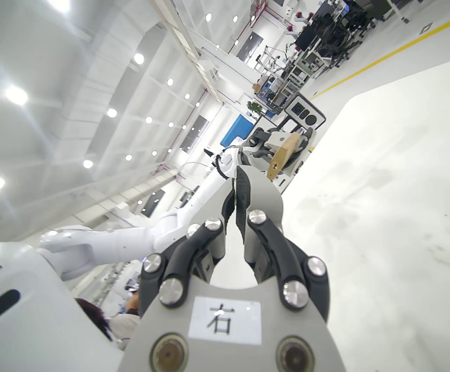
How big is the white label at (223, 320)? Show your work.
Physical span ≈ 2.2 cm
Edges: (191, 317), (261, 324)
Apparent span = √((261 − 191)² + (324 − 317)²) = 70 px
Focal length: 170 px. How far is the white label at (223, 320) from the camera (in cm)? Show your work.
Depth = focal length × physical span / apparent span = 170 × 2.2 / 70 = 5.3 cm
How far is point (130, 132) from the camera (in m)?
4.271
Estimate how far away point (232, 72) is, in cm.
469.4
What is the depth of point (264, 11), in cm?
556.1
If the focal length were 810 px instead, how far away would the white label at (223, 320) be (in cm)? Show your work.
Depth = focal length × physical span / apparent span = 810 × 2.2 / 70 = 25.5 cm
